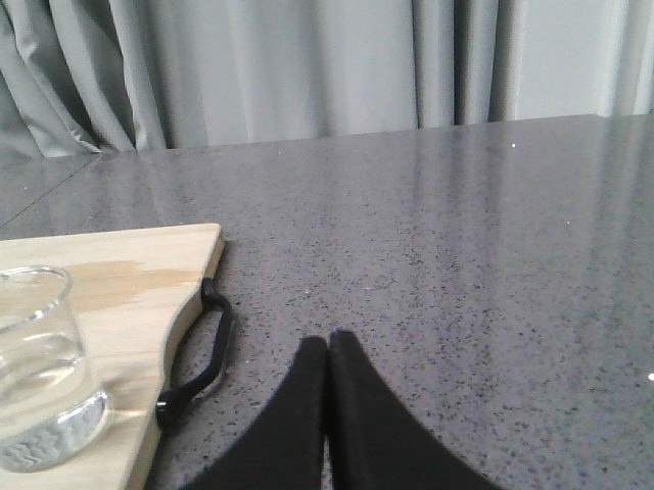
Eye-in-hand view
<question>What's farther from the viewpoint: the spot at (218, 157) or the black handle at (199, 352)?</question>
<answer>The spot at (218, 157).</answer>
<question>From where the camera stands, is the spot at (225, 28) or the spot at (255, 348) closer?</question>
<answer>The spot at (255, 348).</answer>
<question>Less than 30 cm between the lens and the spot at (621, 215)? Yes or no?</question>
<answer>No.</answer>
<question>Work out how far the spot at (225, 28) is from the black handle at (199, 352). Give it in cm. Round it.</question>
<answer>50 cm.</answer>
